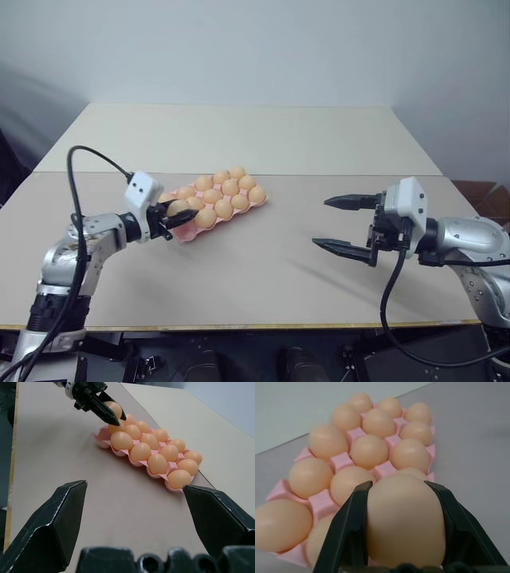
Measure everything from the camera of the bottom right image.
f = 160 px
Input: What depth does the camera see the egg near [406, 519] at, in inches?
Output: 2.5 inches.
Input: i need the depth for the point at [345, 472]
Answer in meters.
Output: 0.127 meters.
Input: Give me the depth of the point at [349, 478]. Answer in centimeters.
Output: 12.4 centimeters.
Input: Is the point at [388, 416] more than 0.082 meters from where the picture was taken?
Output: Yes.
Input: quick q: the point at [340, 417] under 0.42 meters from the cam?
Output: Yes.
